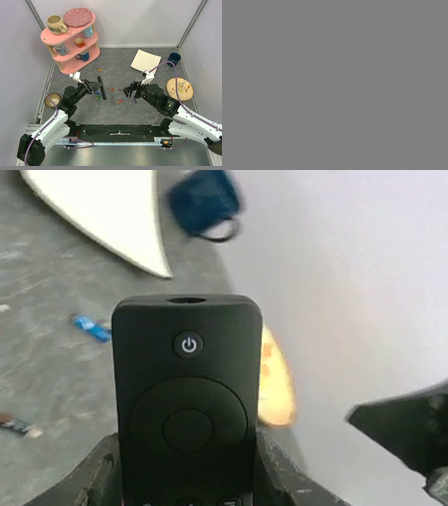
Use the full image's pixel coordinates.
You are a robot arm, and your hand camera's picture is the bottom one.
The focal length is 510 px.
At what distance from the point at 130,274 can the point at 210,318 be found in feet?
1.544

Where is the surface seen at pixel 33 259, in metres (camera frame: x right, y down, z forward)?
(-0.171, -0.071, 0.450)

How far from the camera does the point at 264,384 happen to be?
767mm

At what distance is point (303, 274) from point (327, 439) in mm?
278

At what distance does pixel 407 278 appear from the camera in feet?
2.578

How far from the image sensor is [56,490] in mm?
96

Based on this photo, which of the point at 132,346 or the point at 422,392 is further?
the point at 422,392

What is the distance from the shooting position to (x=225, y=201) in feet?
2.377

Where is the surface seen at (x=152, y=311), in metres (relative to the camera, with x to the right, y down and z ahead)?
(-0.018, -0.006, 0.127)

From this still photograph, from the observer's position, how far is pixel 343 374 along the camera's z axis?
0.825 metres

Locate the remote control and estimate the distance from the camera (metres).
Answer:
(186, 457), 0.136 metres

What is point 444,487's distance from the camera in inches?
9.17

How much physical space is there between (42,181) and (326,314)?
19.79 inches

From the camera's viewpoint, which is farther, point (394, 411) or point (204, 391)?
point (394, 411)

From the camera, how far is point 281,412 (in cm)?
75.6

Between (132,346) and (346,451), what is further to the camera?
(346,451)

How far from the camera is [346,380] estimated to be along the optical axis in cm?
82.5

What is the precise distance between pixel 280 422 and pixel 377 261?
0.294m
